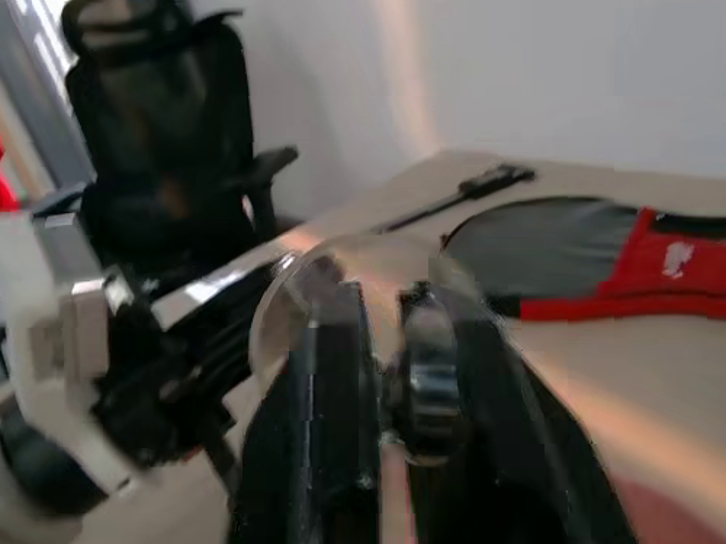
Q: How much depth separates point [439, 402] from point [684, 314]? Round it.
A: 35 cm
Q: How much depth separates point [199, 440] from point [704, 234]? Round it.
A: 24 cm
Q: How much depth separates point [341, 327] from point [519, 164]? Round it.
A: 65 cm
Q: Give me the depth of point [41, 241]. Round it.
A: 18 cm
